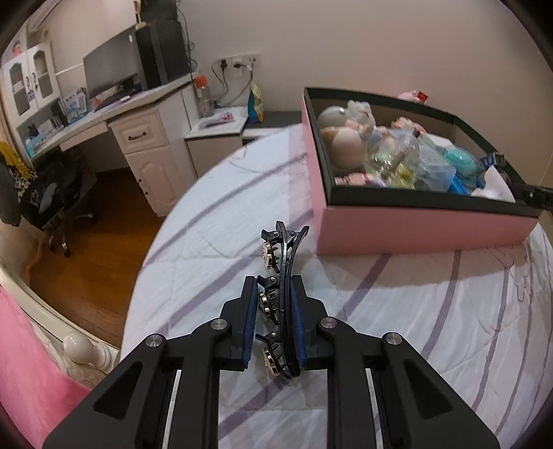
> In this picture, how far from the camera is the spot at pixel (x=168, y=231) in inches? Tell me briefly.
The camera is 6.4 inches from the spot at pixel (x=168, y=231).
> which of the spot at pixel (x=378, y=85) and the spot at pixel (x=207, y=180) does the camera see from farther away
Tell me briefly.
It's the spot at pixel (x=378, y=85).
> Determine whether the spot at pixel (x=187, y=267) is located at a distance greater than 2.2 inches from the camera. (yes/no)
yes
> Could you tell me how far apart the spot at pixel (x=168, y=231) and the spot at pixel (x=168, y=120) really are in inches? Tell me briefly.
~34.3 inches
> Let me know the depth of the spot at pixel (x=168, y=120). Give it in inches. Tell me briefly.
The camera is 31.0 inches from the spot at pixel (x=168, y=120).
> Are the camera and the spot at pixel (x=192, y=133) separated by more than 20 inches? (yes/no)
yes
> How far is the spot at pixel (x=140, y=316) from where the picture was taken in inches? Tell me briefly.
4.4 inches from the camera.
